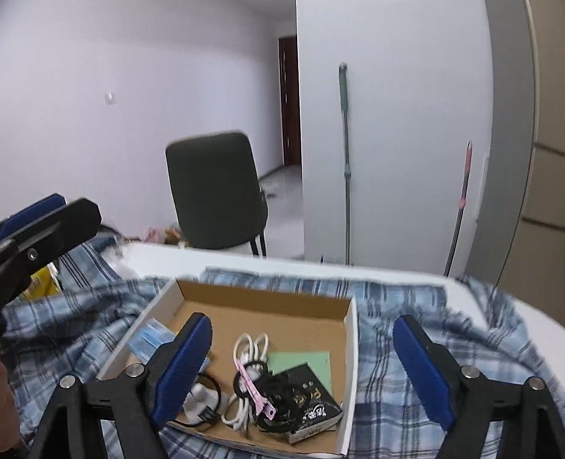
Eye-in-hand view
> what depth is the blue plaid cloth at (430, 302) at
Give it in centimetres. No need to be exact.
About 32 centimetres
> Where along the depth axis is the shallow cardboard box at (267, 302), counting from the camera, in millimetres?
About 318 millimetres
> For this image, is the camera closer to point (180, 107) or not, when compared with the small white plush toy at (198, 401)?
No
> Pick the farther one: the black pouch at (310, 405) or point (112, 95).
Point (112, 95)
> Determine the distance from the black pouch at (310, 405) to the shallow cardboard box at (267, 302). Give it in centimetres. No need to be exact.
About 15 centimetres
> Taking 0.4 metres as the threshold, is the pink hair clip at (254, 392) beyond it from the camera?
No
